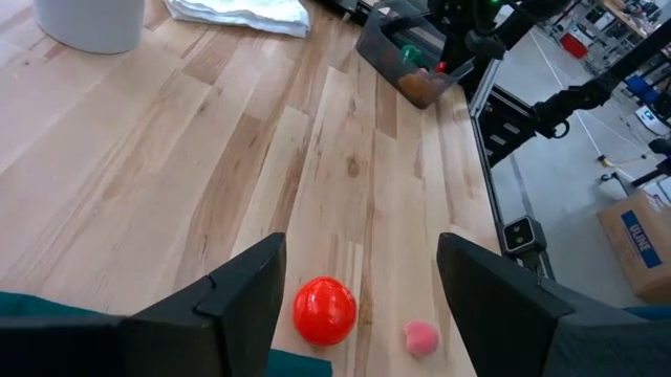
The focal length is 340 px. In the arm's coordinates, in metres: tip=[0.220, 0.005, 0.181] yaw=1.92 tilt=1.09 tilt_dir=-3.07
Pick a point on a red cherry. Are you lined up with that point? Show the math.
Red cherry: pixel (325, 303)
Spot straight below the gripper: (222, 371)
Offset right in the picture: about 0.067 m
Offset up in the picture: about 0.051 m
Picture right, in the arm's axes = (cos(yaw), sin(yaw)) = (cos(1.92), sin(1.92)) = (-0.342, 0.940)
Picture up, in the arm's axes = (-sin(yaw), cos(yaw)) = (-0.940, -0.342)
Move = offset right * picture right + offset up * picture up = 0.067 * (-0.342, 0.940) + 0.051 * (-0.940, -0.342) = (-0.071, 0.046) m
New position = tip + move = (0.220, 0.005) + (-0.071, 0.046) = (0.149, 0.051) m
Length of the move = sqrt((-0.071)^2 + 0.046^2) = 0.085 m
Lined up (within 0.02 m)? 0.085 >= 0.02, so no
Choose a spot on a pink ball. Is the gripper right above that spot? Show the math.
Pink ball: pixel (423, 338)
Spot straight below the gripper: (222, 371)
Offset right in the picture: about 0.185 m
Offset up in the picture: about 0.041 m
Picture right, in the arm's axes = (cos(yaw), sin(yaw)) = (cos(1.92), sin(1.92)) = (-0.342, 0.940)
Picture up, in the arm's axes = (-sin(yaw), cos(yaw)) = (-0.940, -0.342)
Move = offset right * picture right + offset up * picture up = 0.185 * (-0.342, 0.940) + 0.041 * (-0.940, -0.342) = (-0.102, 0.160) m
New position = tip + move = (0.220, 0.005) + (-0.102, 0.160) = (0.118, 0.165) m
Length of the move = sqrt((-0.102)^2 + 0.160^2) = 0.190 m
Lined up (within 0.02 m)? 0.190 >= 0.02, so no
